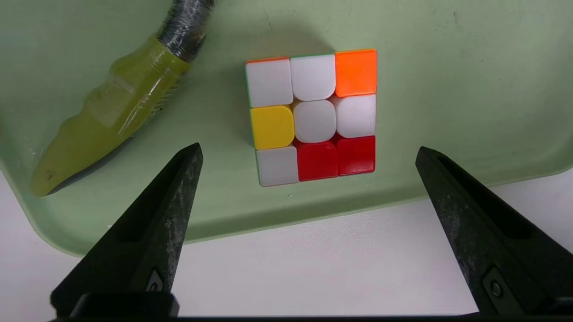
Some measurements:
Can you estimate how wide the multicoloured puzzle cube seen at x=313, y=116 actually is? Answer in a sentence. The span of the multicoloured puzzle cube seen at x=313, y=116 from edge to edge is 0.054 meters.
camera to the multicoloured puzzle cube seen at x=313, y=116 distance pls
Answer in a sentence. Along the camera's viewing axis, the multicoloured puzzle cube seen at x=313, y=116 is 0.123 meters out.
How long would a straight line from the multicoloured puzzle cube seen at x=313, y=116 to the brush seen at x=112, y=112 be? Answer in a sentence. The 3D distance between the multicoloured puzzle cube seen at x=313, y=116 and the brush seen at x=112, y=112 comes to 0.096 meters.
